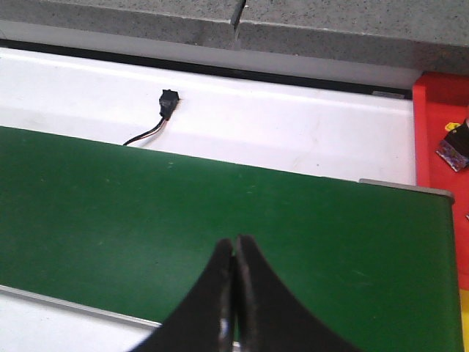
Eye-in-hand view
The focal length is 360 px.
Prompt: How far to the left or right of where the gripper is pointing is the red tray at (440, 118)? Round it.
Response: Probably 9 inches right.

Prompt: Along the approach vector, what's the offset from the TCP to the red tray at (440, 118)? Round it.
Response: 13 inches in the pointing direction.

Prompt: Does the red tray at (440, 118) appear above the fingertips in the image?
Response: Yes.

